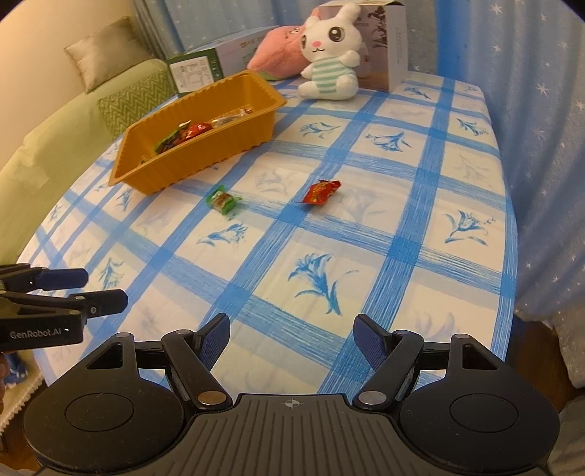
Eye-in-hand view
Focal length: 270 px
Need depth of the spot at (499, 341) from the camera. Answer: 169 millimeters
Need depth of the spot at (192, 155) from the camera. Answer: 346 millimeters
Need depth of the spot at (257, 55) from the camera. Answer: 479 millimeters
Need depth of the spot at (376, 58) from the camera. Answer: 392 millimeters
